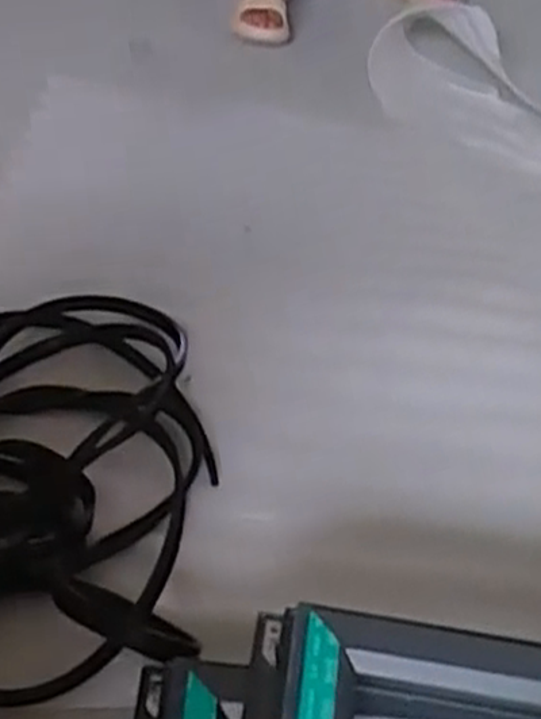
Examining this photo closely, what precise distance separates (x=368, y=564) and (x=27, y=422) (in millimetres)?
376

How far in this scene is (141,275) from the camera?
1233 mm

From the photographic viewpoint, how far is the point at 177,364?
41.79 inches

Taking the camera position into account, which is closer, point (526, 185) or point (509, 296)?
point (509, 296)

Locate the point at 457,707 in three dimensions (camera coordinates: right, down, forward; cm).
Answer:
(12.2, 22.7, 64.7)

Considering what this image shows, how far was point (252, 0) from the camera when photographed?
1.74 m

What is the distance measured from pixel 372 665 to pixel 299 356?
1.815 feet

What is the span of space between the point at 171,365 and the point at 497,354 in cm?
38.6

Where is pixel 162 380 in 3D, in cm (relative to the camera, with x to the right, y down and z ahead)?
(-11.3, 2.2, 103.9)

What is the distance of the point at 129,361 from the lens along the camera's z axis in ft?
3.50

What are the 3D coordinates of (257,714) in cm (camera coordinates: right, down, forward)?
(-0.9, 23.8, 66.2)

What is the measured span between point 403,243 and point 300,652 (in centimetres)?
75.5

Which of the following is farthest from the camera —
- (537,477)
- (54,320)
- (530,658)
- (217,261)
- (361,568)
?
(217,261)

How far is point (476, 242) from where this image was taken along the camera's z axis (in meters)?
1.32

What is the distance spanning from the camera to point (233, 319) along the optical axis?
1170 millimetres

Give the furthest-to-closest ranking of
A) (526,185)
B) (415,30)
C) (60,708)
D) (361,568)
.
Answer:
(415,30) > (526,185) > (361,568) > (60,708)

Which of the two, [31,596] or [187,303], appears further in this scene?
[187,303]

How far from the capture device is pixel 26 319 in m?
1.12

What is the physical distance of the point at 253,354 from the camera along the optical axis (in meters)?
1.14

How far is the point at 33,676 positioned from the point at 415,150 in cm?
95.2

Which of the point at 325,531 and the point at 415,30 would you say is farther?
the point at 415,30

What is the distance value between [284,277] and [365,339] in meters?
0.14

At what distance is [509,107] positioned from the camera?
1.75 m
